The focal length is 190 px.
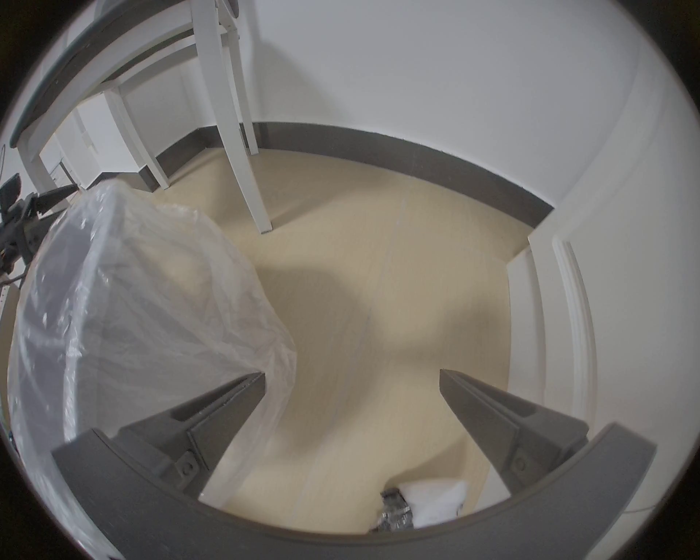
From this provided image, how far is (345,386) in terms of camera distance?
0.765 ft

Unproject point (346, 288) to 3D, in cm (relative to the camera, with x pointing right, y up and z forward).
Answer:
(-0.7, -1.5, 30.0)

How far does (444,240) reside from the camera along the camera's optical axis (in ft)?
1.185

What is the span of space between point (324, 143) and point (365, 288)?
17.15 inches

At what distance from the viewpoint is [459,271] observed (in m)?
0.329

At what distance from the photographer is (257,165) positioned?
46.4 cm

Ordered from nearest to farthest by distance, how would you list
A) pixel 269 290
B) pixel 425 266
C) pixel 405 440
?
pixel 405 440 → pixel 269 290 → pixel 425 266

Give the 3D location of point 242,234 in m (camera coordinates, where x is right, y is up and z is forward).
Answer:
(-0.216, 0.090, 0.341)

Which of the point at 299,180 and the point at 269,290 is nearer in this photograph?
the point at 269,290

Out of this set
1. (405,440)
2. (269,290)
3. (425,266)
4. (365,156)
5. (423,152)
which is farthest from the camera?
(365,156)

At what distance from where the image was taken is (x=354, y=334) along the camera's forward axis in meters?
0.267

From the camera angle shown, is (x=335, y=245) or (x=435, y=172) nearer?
(x=335, y=245)

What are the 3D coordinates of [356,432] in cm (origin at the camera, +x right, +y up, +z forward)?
(0.7, -19.9, 20.4)

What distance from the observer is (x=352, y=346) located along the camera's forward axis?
0.849ft

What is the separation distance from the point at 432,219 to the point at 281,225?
32.2cm

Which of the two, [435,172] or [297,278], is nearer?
[297,278]

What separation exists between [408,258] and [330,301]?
0.524ft

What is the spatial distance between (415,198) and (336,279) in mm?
285

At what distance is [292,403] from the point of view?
0.218 m

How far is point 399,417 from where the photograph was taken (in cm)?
21.5

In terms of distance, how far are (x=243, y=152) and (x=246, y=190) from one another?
0.197 feet

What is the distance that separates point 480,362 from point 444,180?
43.9 cm

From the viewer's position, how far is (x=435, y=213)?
401 mm
